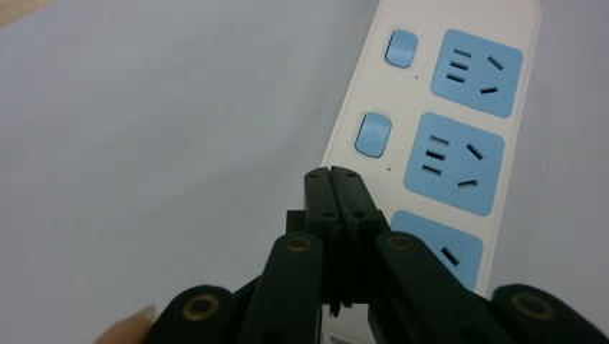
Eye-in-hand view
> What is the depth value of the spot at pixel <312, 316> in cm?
Roughly 5.1 centimetres from the viewpoint.
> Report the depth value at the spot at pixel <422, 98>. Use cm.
12.7 centimetres.
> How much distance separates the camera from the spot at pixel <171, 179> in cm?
About 14.9 centimetres from the camera.
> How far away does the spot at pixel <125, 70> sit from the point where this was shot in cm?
Somewhere near 16.2 centimetres.
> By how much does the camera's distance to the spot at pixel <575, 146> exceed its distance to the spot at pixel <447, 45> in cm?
Looks like 2.8 centimetres.
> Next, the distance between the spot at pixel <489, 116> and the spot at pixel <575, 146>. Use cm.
My estimate is 7.6 centimetres.
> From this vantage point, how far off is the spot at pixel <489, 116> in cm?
Maybe 12.5 centimetres.
